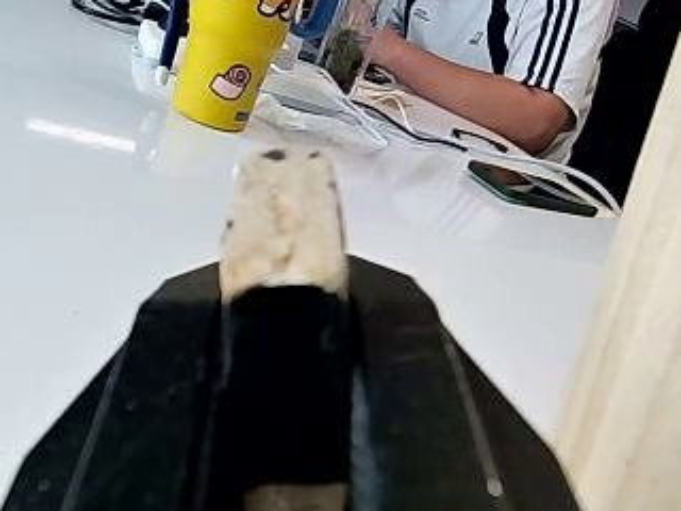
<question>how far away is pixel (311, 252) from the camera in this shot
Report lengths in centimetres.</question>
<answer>7.1</answer>
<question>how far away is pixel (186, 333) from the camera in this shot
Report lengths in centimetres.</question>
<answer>7.1</answer>
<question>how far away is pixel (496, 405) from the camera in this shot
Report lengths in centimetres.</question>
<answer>6.5</answer>
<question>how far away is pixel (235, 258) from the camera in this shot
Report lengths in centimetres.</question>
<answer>7.0</answer>
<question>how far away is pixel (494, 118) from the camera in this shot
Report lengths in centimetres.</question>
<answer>99.3</answer>
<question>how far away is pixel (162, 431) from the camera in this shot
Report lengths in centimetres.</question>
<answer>6.0</answer>
